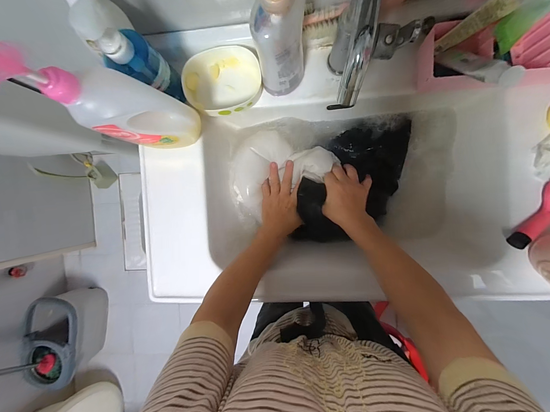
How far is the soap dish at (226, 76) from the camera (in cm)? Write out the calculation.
Edge pixels: (181, 80), (262, 81)
Physical span ≈ 14.8 cm
Span in the image = √((262 - 181)² + (81 - 80)²) = 81 px
Focal length ≈ 240 px
Distance from the camera = focal length · physical span / span in the image = 240 · 14.8 / 81 = 43.9 cm
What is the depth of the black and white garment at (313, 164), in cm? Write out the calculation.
Edge pixels: (229, 180), (404, 163)
Physical span ≈ 37.6 cm
Span in the image = √((404 - 229)² + (180 - 163)²) = 176 px
Distance from the camera = focal length · physical span / span in the image = 240 · 37.6 / 176 = 51.3 cm
